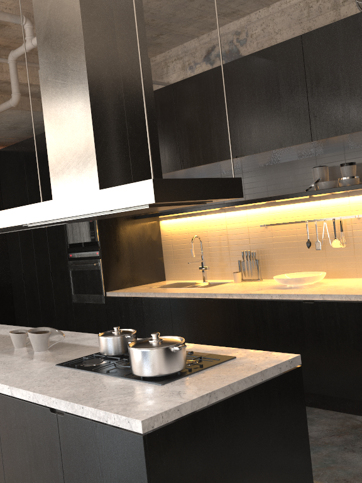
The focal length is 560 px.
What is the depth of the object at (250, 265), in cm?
608.4
